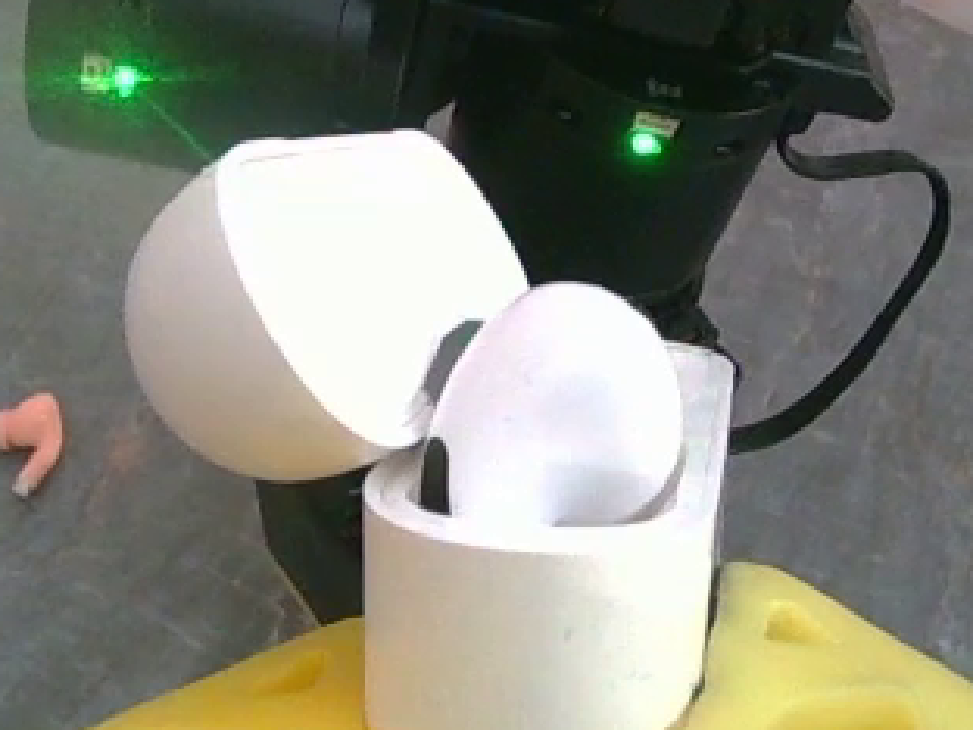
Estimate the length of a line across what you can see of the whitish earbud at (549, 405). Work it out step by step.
Actual size: about 1.4 cm
Edge pixels: (438, 405), (678, 405)
Size in the image = 678 - 438 = 240 px
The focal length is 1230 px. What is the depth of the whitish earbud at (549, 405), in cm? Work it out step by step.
Depth = focal length * actual size / size in the image = 1230 * 1.4 / 240 = 7.2 cm
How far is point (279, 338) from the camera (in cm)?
6.6
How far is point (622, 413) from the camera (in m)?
0.071
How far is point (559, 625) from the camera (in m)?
0.064
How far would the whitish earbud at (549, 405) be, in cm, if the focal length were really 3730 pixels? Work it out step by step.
Depth = focal length * actual size / size in the image = 3730 * 1.4 / 240 = 21.8 cm
